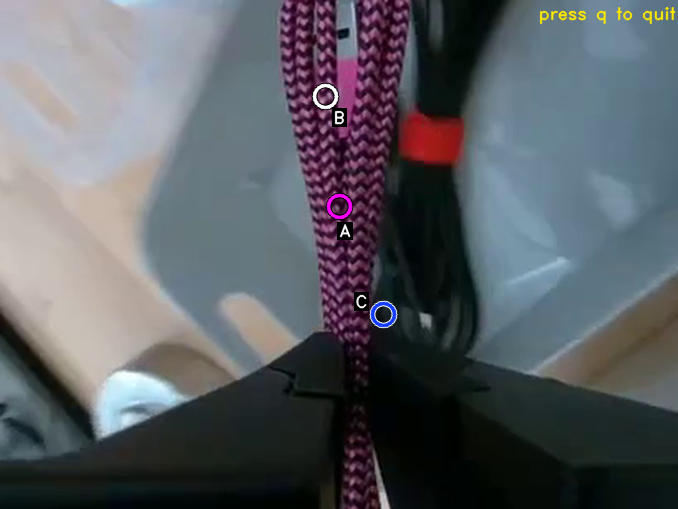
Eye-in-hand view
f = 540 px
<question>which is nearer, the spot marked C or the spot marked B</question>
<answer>the spot marked B</answer>
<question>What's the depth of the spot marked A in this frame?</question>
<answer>roughly 0.099 metres</answer>
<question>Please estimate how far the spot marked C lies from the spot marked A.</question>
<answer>roughly 0.133 metres</answer>
